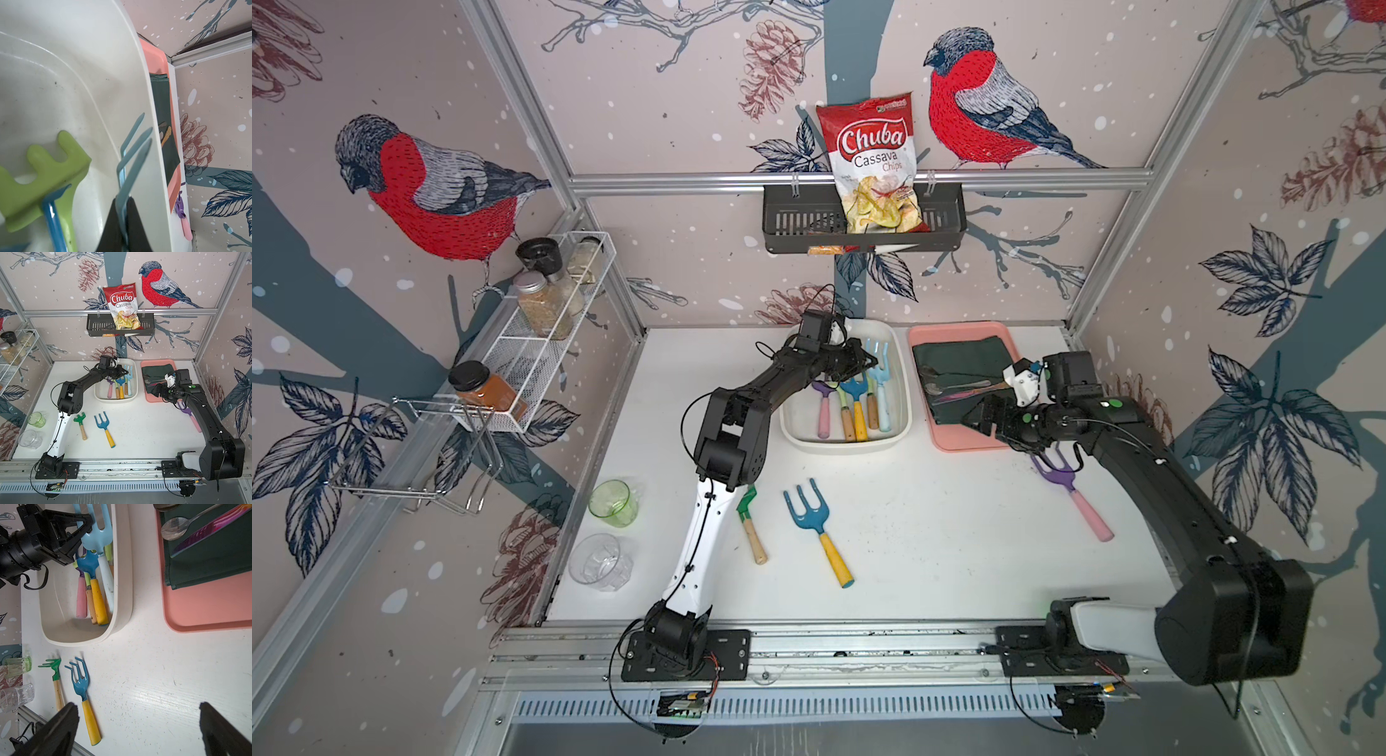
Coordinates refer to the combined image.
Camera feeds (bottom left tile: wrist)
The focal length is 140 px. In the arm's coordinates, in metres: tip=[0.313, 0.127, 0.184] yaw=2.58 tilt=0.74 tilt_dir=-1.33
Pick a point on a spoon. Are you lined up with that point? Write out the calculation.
Spoon: pixel (174, 529)
Going straight down, the gripper lands at: (193, 663)
Gap right in the picture ≈ -0.025 m
Gap up in the picture ≈ 0.211 m
Picture right, in the arm's axes = (cos(yaw), sin(yaw)) = (cos(2.58), sin(2.58)) = (-0.846, 0.533)
Picture up, in the arm's axes = (-sin(yaw), cos(yaw)) = (-0.533, -0.846)
Move = gap right × picture right + gap up × picture up = -0.025 × (-0.846, 0.533) + 0.211 × (-0.533, -0.846) = (-0.091, -0.192) m
New position = tip + move = (0.313, 0.127) + (-0.091, -0.192) = (0.222, -0.065) m
Distance to move = √((-0.091)² + (-0.192)²) = 0.212 m
Lined up (within 0.02 m)? 0.212 ≥ 0.02, so no
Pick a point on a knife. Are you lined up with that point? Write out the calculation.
Knife: pixel (213, 526)
Going straight down, the gripper lands at: (193, 663)
Gap right in the picture ≈ 0.033 m
Gap up in the picture ≈ 0.201 m
Picture right, in the arm's axes = (cos(yaw), sin(yaw)) = (cos(2.58), sin(2.58)) = (-0.846, 0.533)
Picture up, in the arm's axes = (-sin(yaw), cos(yaw)) = (-0.533, -0.846)
Move = gap right × picture right + gap up × picture up = 0.033 × (-0.846, 0.533) + 0.201 × (-0.533, -0.846) = (-0.135, -0.152) m
New position = tip + move = (0.313, 0.127) + (-0.135, -0.152) = (0.178, -0.025) m
Distance to move = √((-0.135)² + (-0.152)²) = 0.203 m
Lined up (within 0.02 m)? 0.203 ≥ 0.02, so no
